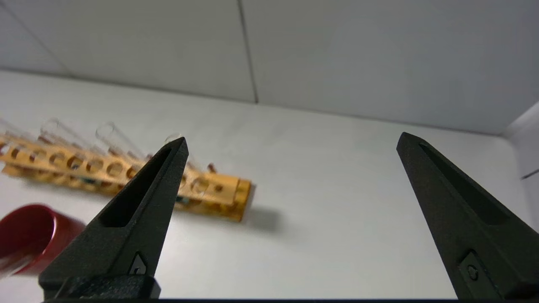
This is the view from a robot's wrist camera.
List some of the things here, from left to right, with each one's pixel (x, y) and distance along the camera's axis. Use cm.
- glass test tube: [10, 132], 51.1 cm
- red cup: [32, 236], 35.8 cm
- glass test tube: [118, 144], 48.2 cm
- glass test tube: [193, 174], 34.4 cm
- wooden test tube rack: [211, 193], 33.1 cm

